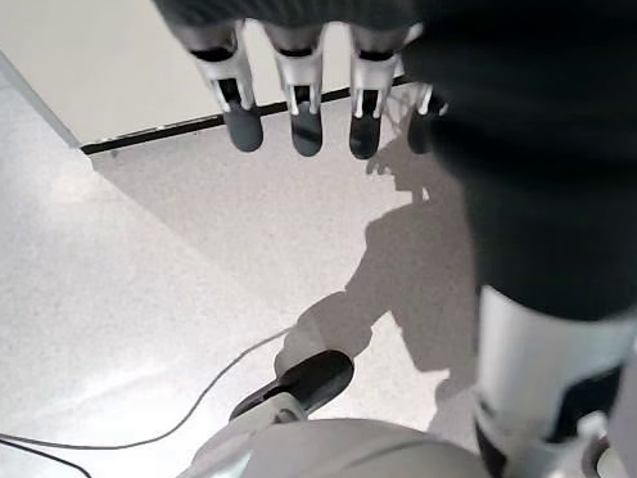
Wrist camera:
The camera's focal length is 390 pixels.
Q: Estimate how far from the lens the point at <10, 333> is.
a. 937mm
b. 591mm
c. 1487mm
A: b
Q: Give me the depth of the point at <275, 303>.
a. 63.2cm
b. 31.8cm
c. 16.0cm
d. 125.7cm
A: a
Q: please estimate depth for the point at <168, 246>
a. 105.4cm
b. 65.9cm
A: b
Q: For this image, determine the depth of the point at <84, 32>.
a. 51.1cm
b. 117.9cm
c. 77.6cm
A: a
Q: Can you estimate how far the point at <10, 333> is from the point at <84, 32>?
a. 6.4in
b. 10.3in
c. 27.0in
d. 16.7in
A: d
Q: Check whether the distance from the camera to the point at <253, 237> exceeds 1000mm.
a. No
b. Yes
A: a
